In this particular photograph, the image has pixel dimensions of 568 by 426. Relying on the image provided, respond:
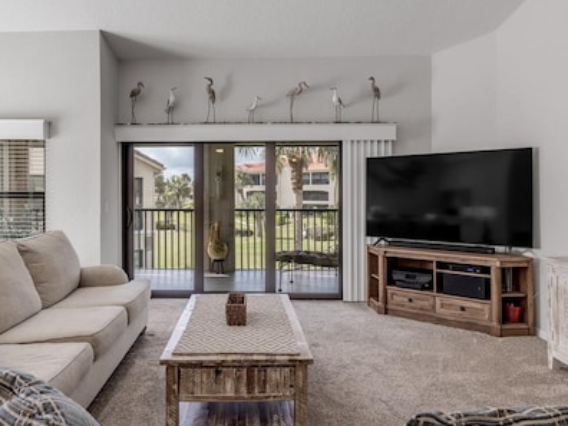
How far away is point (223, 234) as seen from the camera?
16.6 feet

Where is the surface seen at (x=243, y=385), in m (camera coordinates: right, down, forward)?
(-0.21, 0.85, 2.14)

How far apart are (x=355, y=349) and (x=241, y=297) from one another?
1248mm

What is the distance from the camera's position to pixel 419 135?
502 centimetres

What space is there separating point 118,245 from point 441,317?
3.48m

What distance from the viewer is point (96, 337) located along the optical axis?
92.5 inches

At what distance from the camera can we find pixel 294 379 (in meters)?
2.16

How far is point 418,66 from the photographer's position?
4.97 m

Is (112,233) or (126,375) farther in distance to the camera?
(112,233)

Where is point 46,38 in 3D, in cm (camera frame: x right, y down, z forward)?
(-245, -181, 407)

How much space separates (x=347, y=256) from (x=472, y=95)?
2213 millimetres

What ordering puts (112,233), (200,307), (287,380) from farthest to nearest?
(112,233) → (200,307) → (287,380)

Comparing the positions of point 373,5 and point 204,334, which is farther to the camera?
point 373,5

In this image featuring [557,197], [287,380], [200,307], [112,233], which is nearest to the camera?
[287,380]

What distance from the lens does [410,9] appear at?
13.0 feet

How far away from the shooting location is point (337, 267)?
5119mm

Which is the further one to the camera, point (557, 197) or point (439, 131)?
point (439, 131)

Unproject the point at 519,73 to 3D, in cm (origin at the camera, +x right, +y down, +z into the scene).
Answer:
(219, -131, 408)

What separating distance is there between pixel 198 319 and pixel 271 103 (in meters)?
3.03

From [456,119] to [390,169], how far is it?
0.98 m

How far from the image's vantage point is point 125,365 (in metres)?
3.01

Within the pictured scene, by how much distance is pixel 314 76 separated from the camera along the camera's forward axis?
492 cm

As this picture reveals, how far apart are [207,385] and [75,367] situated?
650 mm
